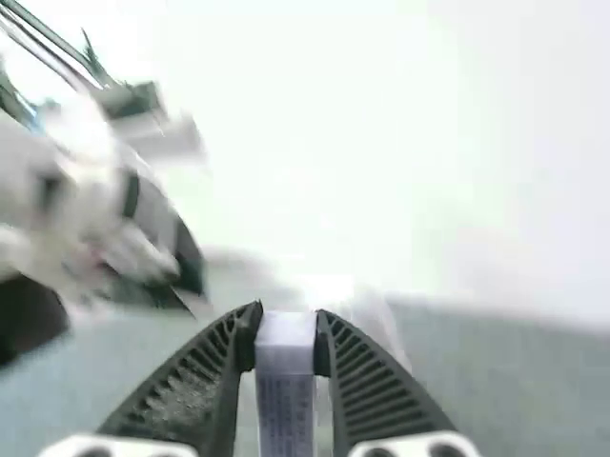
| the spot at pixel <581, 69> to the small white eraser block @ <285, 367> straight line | 412 mm. |
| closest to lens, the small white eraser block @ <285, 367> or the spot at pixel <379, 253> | The small white eraser block @ <285, 367>. |
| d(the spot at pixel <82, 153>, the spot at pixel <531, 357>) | 453 mm. |
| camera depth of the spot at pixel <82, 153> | 210 mm. |
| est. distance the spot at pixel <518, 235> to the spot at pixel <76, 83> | 1140 mm. |
